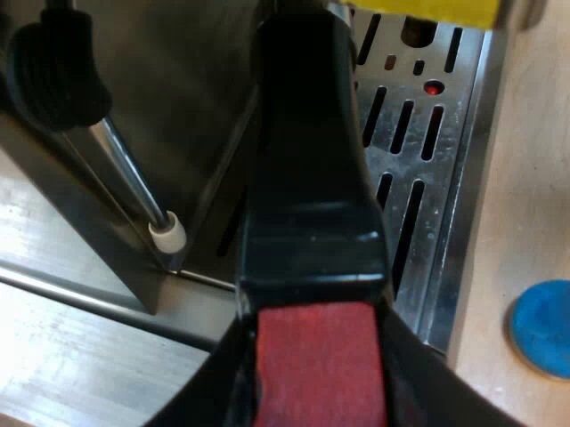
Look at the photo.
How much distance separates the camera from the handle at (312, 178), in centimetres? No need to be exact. Roughly 10 centimetres.
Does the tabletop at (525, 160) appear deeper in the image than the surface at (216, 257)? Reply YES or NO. YES
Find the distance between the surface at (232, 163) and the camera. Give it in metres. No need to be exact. Around 0.28 metres.
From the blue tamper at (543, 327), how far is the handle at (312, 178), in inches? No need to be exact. Somewhere around 8 inches.
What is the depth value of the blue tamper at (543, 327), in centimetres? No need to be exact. The depth is 26 centimetres.
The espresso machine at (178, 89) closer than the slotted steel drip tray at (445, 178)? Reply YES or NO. YES
